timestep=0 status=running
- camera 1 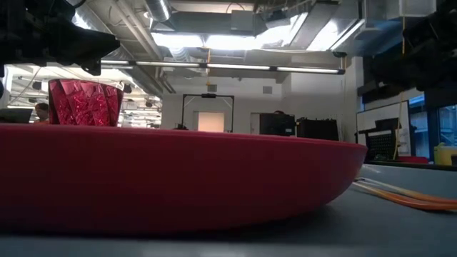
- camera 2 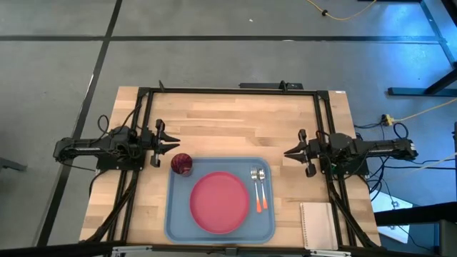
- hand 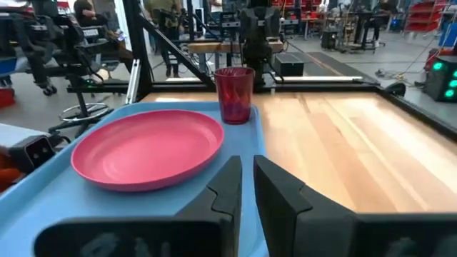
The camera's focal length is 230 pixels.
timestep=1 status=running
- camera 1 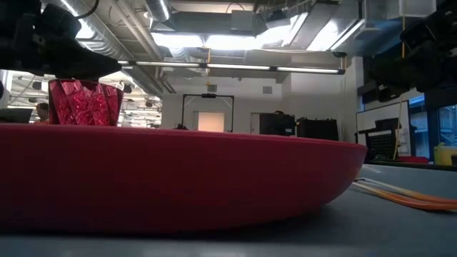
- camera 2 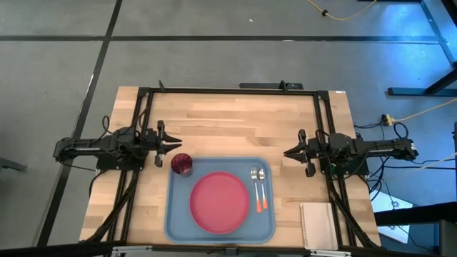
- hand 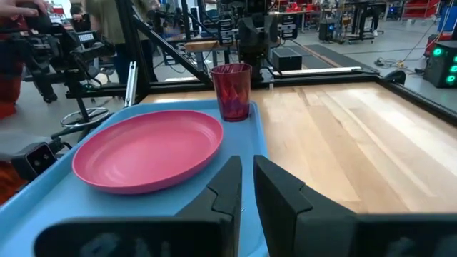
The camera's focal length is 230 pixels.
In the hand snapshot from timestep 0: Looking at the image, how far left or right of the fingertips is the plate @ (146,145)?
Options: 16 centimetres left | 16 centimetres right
16 centimetres left

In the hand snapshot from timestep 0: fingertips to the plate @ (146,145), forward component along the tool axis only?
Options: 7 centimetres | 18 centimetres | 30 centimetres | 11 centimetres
30 centimetres

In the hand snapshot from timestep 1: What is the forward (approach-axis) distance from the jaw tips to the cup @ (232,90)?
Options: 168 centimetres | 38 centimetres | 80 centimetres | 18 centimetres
38 centimetres

